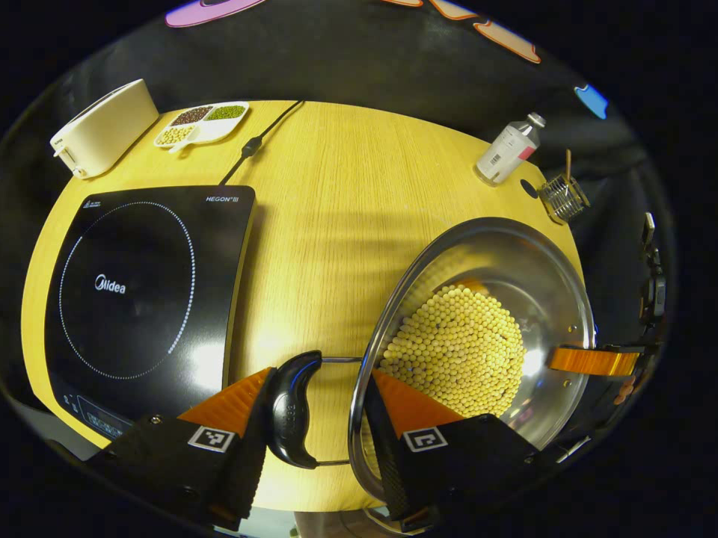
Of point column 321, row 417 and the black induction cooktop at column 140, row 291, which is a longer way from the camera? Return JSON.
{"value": "point column 321, row 417"}
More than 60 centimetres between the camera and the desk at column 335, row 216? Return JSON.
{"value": false}
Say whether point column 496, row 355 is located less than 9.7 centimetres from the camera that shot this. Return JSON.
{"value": false}
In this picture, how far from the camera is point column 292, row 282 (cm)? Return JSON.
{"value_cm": 23.0}
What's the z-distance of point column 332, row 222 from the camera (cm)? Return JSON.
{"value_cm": 26.4}
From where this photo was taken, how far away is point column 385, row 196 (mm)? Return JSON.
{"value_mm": 294}
